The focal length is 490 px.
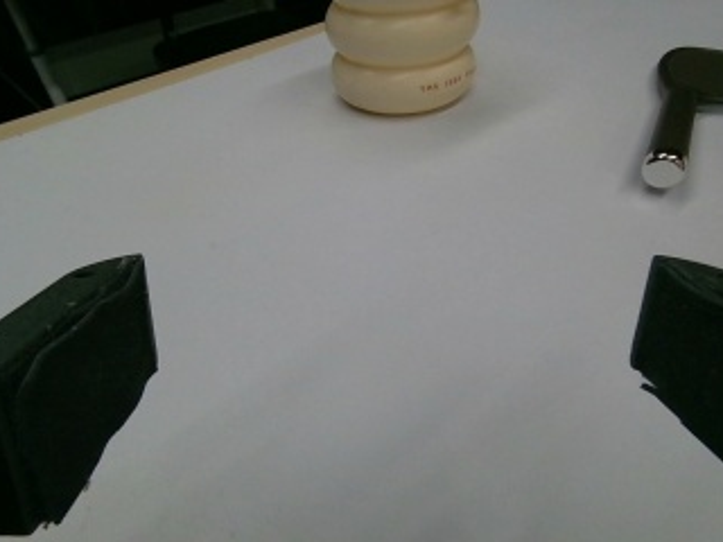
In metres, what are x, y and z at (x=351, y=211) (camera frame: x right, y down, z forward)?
(-0.005, -0.032, 0.260)

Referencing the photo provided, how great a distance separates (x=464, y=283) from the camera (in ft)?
0.70

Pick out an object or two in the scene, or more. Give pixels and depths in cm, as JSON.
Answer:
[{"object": "cup", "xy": [403, 57], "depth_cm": 30.6}, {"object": "comb", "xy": [685, 114], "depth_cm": 27.8}]

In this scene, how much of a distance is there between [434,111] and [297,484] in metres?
0.27

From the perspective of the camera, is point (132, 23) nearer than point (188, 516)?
No

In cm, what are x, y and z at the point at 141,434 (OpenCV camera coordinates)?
(-7.7, 5.7, 17.0)

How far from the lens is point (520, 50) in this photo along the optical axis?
0.41 meters

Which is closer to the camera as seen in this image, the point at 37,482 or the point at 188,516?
the point at 37,482

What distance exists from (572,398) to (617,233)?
101 mm

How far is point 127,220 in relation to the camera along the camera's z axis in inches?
10.53

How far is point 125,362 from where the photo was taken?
0.260 ft

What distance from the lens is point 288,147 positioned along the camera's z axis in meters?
0.32

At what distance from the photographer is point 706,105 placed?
0.32 meters

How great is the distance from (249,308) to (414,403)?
0.274 ft

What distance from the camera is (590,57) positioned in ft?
1.29

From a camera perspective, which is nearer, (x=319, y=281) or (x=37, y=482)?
(x=37, y=482)

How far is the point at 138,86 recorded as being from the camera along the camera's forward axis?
0.42m
